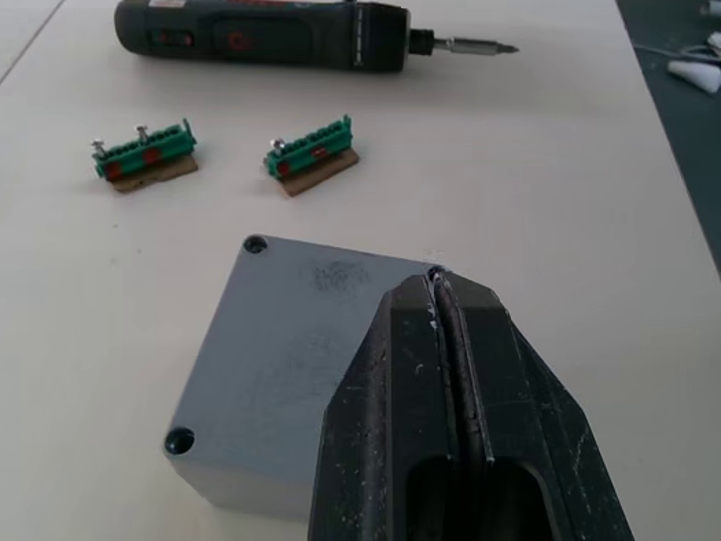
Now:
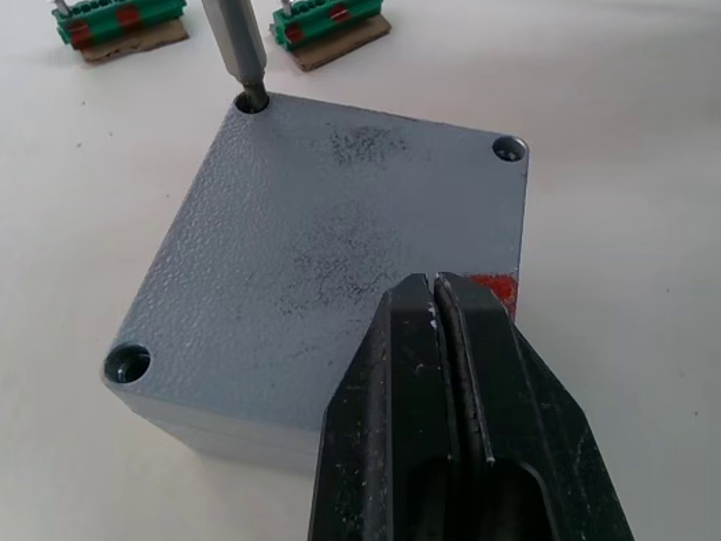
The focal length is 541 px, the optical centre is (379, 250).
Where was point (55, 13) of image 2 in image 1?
[95, 156]
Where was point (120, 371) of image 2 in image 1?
[172, 446]
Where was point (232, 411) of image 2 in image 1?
[250, 468]
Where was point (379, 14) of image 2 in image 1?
[350, 148]
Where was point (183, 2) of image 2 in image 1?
[194, 141]
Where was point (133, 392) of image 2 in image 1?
[184, 460]
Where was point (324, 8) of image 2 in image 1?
[307, 148]
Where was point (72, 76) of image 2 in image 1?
[106, 204]
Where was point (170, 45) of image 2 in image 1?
[184, 176]
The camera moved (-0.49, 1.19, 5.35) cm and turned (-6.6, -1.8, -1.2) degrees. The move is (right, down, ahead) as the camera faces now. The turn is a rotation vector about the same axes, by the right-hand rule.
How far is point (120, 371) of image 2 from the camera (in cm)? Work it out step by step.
Same point in image 1: (172, 446)
Lens distortion: small
Without the rotation = (172, 446) rotated by (6.6, 1.8, 1.2) degrees = (195, 372)
Parallax in x = 195 - 120 = 75 px
Pixels from centre = 195 - 379 = -184 px
Depth = (focal length * move right - pixels from centre * move ahead) / parallax = (541 * (-0.49) - (-184) * 5.35) / 75 = (-265.09 - (-984.4)) / 75 = 719.31 / 75 = 9.6 cm
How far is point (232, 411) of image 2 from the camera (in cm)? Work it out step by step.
Same point in image 1: (250, 468)
Lens distortion: small
Without the rotation = (250, 468) rotated by (6.6, 1.8, 1.2) degrees = (269, 395)
Parallax in x = 269 - 232 = 37 px
Pixels from centre = 269 - 379 = -110 px
Depth = (focal length * move right - pixels from centre * move ahead) / parallax = (541 * (-0.49) - (-110) * 5.35) / 37 = (-265.09 - (-588.5)) / 37 = 323.41 / 37 = 8.7 cm
